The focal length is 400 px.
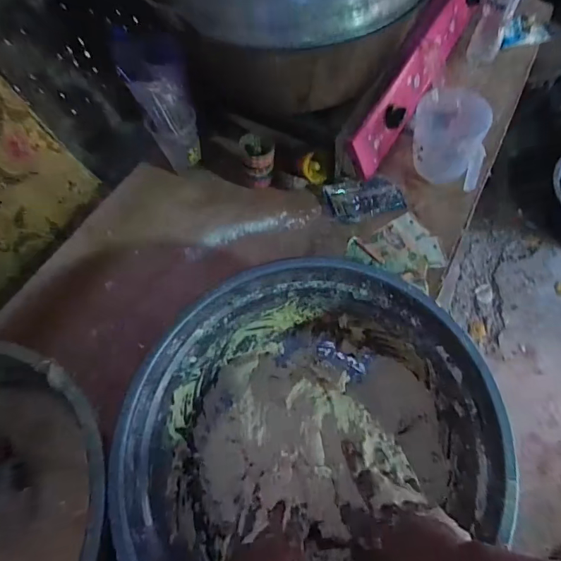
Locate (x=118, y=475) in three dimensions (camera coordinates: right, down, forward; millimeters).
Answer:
(-161, 194, 439)

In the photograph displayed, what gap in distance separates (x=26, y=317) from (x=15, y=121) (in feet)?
1.044

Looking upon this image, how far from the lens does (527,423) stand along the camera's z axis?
145.7 cm

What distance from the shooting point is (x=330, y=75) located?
1.881 ft

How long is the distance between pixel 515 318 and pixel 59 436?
1.586m

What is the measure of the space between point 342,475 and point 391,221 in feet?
1.510

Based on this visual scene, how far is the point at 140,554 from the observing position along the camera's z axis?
0.409m

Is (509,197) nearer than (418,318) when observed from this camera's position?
No

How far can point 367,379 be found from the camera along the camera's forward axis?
635mm

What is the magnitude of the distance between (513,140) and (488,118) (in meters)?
1.282

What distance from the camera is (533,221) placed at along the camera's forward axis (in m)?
1.659

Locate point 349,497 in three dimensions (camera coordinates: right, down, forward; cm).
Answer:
(7.4, 22.4, 43.3)

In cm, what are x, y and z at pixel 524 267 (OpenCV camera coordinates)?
(107.4, -6.0, 167.7)

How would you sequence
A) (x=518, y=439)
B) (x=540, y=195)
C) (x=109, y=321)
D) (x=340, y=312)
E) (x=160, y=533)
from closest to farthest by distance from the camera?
(x=160, y=533) < (x=340, y=312) < (x=109, y=321) < (x=518, y=439) < (x=540, y=195)

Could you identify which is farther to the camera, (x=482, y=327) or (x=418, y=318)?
(x=482, y=327)

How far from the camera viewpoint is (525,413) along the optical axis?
57.74 inches

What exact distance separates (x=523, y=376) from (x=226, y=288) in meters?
1.448

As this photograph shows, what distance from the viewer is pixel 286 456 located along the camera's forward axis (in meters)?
0.474

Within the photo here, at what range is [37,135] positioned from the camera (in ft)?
2.343

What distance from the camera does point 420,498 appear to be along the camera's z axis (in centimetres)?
40.7

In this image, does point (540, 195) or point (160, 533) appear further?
point (540, 195)

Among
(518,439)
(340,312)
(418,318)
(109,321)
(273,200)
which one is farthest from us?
(518,439)

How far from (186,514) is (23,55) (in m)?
0.797
